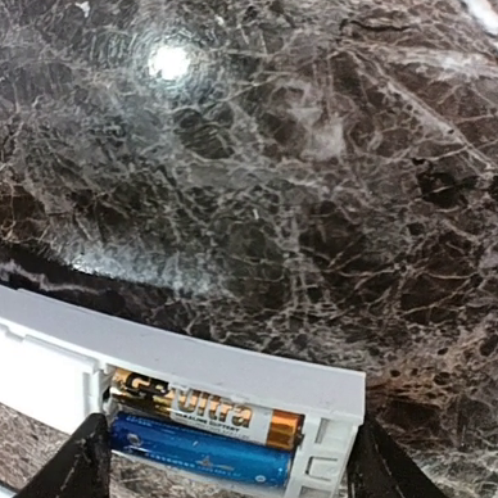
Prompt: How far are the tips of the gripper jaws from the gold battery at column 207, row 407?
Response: That's about 0.014 m.

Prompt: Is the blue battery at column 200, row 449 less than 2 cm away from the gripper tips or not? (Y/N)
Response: Y

